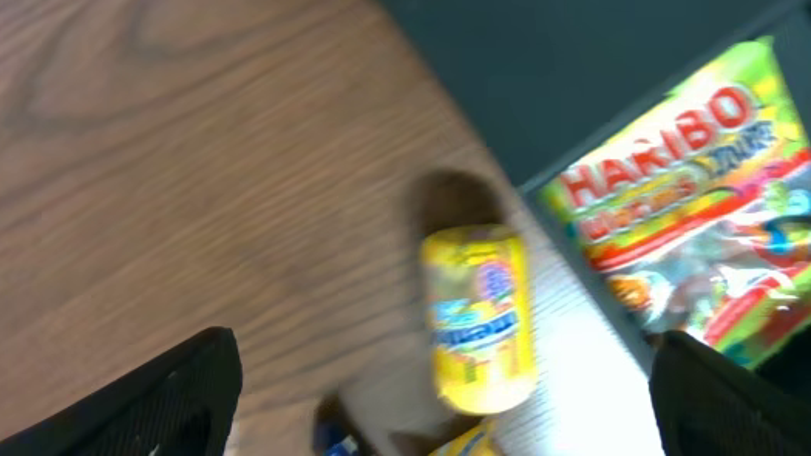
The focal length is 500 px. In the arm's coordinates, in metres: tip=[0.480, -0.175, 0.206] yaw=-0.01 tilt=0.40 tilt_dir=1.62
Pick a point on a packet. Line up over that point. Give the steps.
Packet: at (689, 203)
Going straight down, the gripper lands at: (448, 212)
Gap right in the picture ≈ 0.131 m
Gap up in the picture ≈ 0.011 m
Picture right, in the arm's axes = (cos(yaw), sin(yaw)) = (cos(-0.01), sin(-0.01)) = (1.000, -0.010)
Picture up, in the arm's axes = (-sin(yaw), cos(yaw)) = (0.010, 1.000)
Move = gap right × picture right + gap up × picture up = 0.131 × (1.000, -0.010) + 0.011 × (0.010, 1.000) = (0.131, 0.010) m
Target = tip + move = (0.480, -0.175) + (0.131, 0.010) = (0.611, -0.165) m
Distance to move = √(0.131² + 0.010²) = 0.131 m
Already lined up (within 0.02 m)? 0.131 ≥ 0.02, so no
